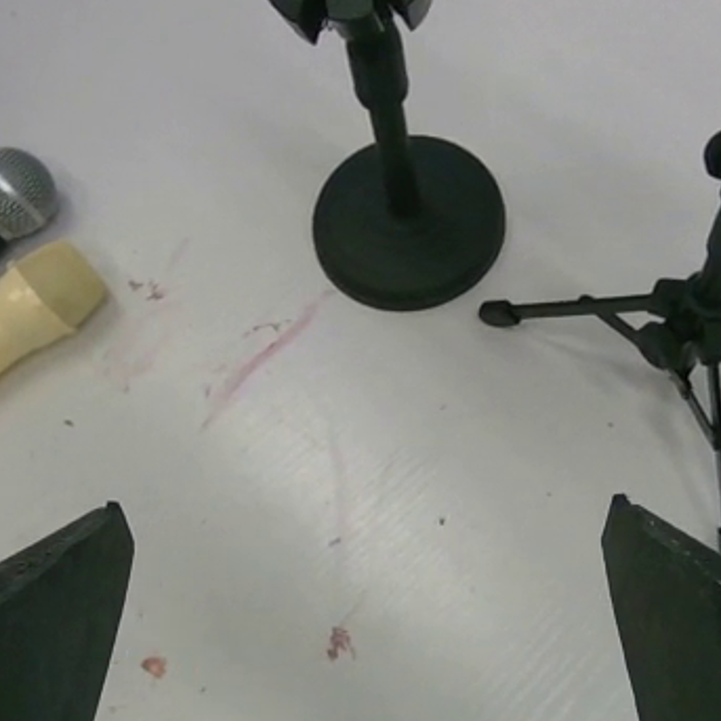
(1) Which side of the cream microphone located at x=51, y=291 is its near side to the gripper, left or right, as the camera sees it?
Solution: right
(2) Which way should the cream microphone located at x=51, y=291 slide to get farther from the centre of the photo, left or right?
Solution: left
